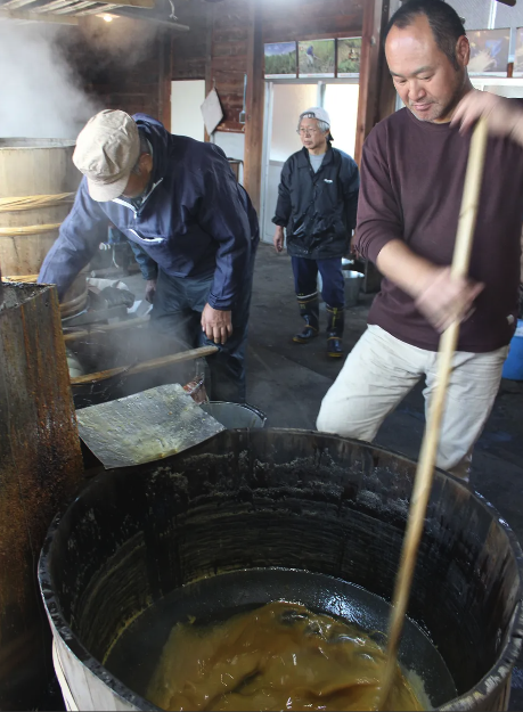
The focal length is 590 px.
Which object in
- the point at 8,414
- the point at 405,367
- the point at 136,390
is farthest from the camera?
the point at 136,390

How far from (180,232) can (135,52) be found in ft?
34.5

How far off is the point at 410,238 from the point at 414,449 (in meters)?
2.07

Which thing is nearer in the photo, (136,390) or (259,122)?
(136,390)

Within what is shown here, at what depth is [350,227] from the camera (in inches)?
217

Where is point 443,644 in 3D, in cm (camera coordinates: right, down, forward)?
(66, 104, 210)

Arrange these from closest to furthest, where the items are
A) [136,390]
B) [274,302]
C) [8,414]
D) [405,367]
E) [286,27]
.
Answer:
[8,414] → [405,367] → [136,390] → [274,302] → [286,27]

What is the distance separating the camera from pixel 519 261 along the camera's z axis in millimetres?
2176

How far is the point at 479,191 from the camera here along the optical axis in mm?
2027

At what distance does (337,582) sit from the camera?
2.39 meters

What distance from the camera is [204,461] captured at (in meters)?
2.19

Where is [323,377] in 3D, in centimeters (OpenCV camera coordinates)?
(53, 19, 502)

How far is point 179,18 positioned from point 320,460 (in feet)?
34.5

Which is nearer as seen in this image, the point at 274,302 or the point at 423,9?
the point at 423,9

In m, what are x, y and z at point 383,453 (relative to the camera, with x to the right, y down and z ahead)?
(0.44, 0.35, 2.10)

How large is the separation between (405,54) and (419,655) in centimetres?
209

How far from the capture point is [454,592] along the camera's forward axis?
203 centimetres

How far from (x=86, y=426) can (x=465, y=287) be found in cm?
133

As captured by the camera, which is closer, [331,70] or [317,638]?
[317,638]

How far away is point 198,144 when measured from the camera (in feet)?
10.0

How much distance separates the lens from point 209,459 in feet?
7.20

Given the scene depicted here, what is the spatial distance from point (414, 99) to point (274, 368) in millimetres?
3349

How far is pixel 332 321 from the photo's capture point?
5.54 m
